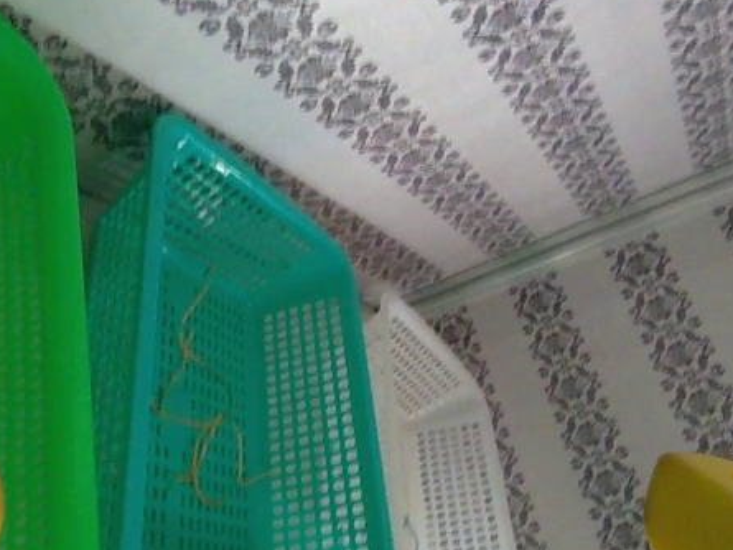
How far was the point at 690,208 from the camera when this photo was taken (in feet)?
2.71

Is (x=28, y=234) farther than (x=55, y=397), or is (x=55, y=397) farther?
(x=28, y=234)

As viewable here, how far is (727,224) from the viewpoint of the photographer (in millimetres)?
813

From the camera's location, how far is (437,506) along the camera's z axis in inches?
30.76

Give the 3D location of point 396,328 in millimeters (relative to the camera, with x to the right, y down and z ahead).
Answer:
(32, 59, 732)

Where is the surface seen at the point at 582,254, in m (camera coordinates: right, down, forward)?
(0.285, -0.028, 0.882)

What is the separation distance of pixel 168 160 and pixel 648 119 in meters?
0.48

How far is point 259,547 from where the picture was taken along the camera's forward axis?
0.52 meters

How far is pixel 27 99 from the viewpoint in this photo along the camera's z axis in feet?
1.17

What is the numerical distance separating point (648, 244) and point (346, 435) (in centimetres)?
51.5

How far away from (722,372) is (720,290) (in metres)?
0.10

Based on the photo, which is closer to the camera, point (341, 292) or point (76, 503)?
point (76, 503)

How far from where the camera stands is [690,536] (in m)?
0.09

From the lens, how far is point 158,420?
47.3cm

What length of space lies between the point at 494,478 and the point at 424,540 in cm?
10.9

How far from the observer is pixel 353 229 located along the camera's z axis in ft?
2.41

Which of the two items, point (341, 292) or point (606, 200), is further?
point (606, 200)

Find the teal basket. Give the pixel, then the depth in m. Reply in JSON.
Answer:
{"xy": [294, 389], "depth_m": 0.582}
